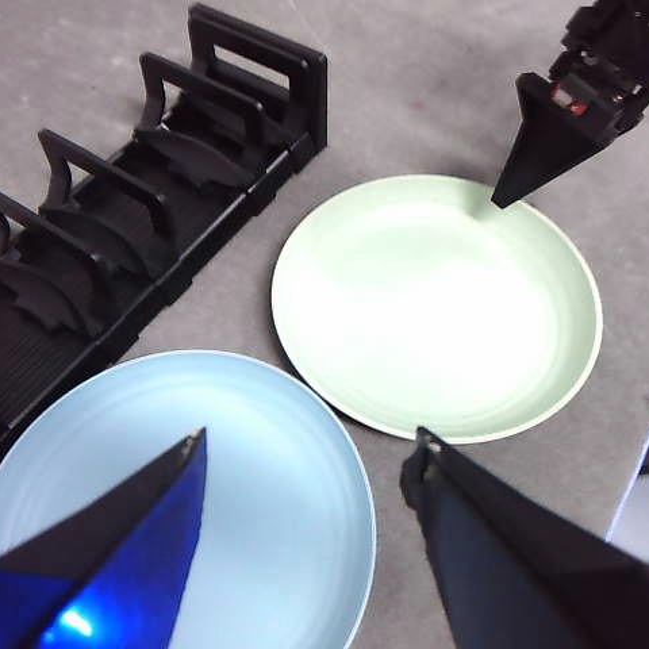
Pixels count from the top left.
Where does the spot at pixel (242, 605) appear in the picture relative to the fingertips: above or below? below
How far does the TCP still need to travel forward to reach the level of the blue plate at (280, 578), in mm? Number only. 131
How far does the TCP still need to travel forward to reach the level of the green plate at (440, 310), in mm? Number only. 259
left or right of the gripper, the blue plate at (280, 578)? left
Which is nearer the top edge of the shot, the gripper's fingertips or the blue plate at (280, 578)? the gripper's fingertips
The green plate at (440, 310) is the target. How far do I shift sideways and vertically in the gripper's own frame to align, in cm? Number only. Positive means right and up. (+8.4, -5.8)
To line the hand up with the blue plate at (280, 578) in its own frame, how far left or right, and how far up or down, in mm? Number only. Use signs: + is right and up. (-15, -156)
